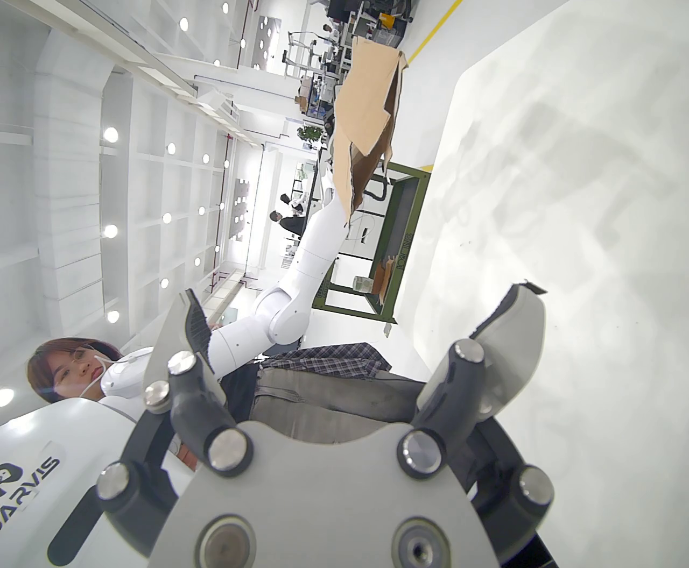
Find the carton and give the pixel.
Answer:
(366,103)

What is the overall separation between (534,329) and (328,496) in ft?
0.24

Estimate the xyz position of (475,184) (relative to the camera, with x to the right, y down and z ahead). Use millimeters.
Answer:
(240, -147, 444)

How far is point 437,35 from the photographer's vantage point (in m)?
2.00

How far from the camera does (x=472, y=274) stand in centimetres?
41.7

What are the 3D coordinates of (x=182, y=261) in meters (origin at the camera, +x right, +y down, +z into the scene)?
(-3.430, -0.153, 5.604)

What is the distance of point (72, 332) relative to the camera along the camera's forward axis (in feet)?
11.38

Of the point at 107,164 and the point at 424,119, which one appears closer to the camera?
the point at 424,119

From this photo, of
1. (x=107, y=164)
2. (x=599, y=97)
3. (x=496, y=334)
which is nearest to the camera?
(x=496, y=334)

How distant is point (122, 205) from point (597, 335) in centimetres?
550.7

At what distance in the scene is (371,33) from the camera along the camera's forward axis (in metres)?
3.03

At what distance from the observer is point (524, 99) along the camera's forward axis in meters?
0.35

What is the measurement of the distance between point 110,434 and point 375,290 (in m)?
1.03

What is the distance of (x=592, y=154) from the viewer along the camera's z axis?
250mm

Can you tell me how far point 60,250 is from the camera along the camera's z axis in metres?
3.24

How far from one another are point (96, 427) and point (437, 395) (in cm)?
40.1

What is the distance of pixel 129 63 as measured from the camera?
11.841ft

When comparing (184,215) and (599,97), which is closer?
(599,97)

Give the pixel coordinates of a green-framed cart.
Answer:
(398, 225)
